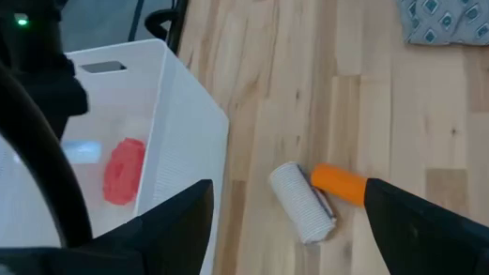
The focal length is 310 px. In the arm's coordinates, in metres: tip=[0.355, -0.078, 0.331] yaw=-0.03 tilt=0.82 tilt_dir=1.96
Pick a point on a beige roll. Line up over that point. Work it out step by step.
Beige roll: pixel (304, 203)
Where the gripper would land: (378, 242)
Offset right in the image: about -0.086 m
Offset up in the image: about 0.052 m
Image right, in the arm's axes = (cos(yaw), sin(yaw)) = (cos(-0.03), sin(-0.03)) = (1.000, -0.030)
Image up, in the arm's axes = (-sin(yaw), cos(yaw)) = (0.030, 1.000)
Move = offset right * image right + offset up * image up = -0.086 * (1.000, -0.030) + 0.052 * (0.030, 1.000) = (-0.084, 0.055) m
New position = tip + move = (0.355, -0.078) + (-0.084, 0.055) = (0.271, -0.023) m
Distance to move = sqrt((-0.084)^2 + 0.055^2) = 0.100 m
Already lined up (within 0.02 m)? 0.100 >= 0.02, so no
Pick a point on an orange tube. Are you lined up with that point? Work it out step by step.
Orange tube: pixel (339, 182)
Where the gripper would land: (378, 242)
Offset right in the image: about -0.037 m
Offset up in the image: about 0.077 m
Image right, in the arm's axes = (cos(yaw), sin(yaw)) = (cos(-0.03), sin(-0.03)) = (1.000, -0.030)
Image up, in the arm's axes = (-sin(yaw), cos(yaw)) = (0.030, 1.000)
Move = offset right * image right + offset up * image up = -0.037 * (1.000, -0.030) + 0.077 * (0.030, 1.000) = (-0.035, 0.078) m
New position = tip + move = (0.355, -0.078) + (-0.035, 0.078) = (0.320, 0.000) m
Distance to move = sqrt((-0.035)^2 + 0.078^2) = 0.085 m
Lined up (within 0.02 m)? 0.085 >= 0.02, so no
